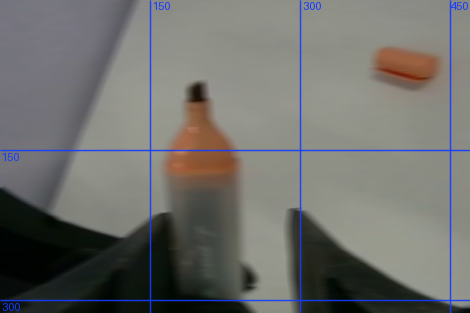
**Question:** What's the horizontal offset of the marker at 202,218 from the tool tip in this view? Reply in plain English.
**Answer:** Maybe 0.8 centimeters left.

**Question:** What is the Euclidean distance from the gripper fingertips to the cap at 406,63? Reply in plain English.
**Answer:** Something like 21.2 centimeters.

